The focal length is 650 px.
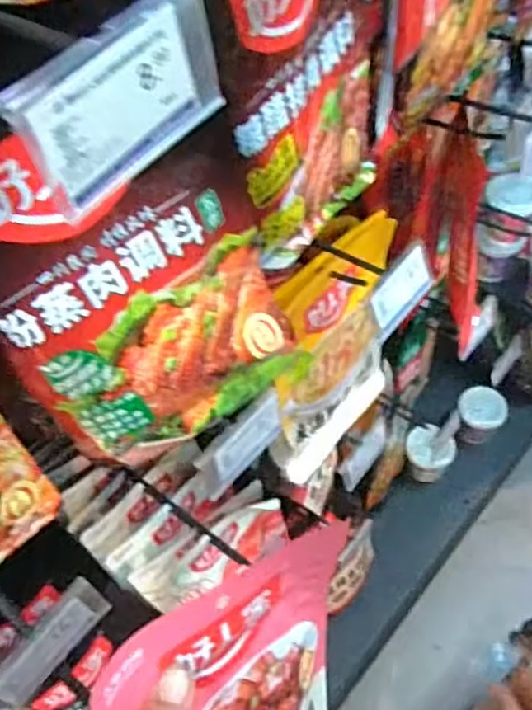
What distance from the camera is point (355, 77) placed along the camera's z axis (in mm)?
478

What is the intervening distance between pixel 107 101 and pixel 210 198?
5.30 inches

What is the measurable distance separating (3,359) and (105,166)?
163mm

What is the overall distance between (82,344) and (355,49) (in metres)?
0.28

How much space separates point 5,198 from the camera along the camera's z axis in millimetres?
304

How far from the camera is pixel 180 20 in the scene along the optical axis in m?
0.23

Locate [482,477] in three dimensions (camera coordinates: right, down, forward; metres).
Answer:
(0.426, 0.243, 1.272)

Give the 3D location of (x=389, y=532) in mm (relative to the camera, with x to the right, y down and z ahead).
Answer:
(231, 331, 1201)

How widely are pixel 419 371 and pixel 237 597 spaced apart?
0.96 meters

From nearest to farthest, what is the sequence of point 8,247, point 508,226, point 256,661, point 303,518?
point 8,247 → point 256,661 → point 303,518 → point 508,226

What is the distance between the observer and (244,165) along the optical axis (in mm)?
419

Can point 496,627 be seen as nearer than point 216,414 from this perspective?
No

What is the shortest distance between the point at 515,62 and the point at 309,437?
61.7 centimetres

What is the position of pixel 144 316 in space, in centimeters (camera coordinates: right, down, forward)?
(-6.8, -2.1, 36.4)

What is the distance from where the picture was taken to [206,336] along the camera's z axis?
1.295 ft

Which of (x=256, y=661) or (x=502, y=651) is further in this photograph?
(x=502, y=651)

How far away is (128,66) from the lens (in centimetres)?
22.0

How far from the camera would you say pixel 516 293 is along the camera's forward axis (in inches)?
48.57

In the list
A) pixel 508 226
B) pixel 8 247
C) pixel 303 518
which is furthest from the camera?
pixel 508 226

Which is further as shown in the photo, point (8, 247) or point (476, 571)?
point (476, 571)

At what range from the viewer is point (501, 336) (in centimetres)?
127.4

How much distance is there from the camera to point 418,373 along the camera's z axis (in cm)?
123.4

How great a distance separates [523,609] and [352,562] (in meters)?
0.42
